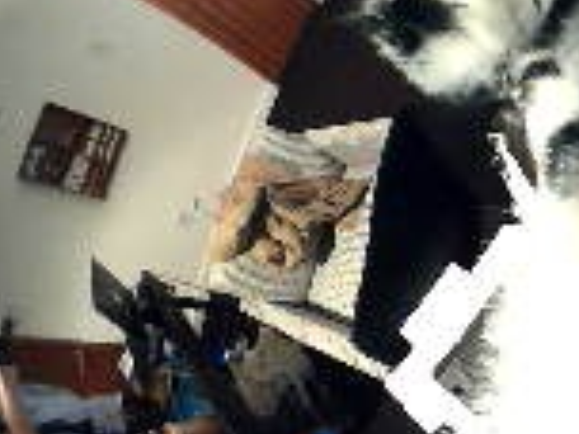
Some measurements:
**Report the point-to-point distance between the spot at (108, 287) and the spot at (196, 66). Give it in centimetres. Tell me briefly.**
The distance is about 215.2 cm.

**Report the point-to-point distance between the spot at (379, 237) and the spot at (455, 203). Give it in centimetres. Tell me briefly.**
The distance is about 21.1 cm.

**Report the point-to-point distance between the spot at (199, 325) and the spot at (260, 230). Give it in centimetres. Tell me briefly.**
The distance is about 193.4 cm.

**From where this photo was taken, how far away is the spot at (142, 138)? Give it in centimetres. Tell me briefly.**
About 219.8 cm.

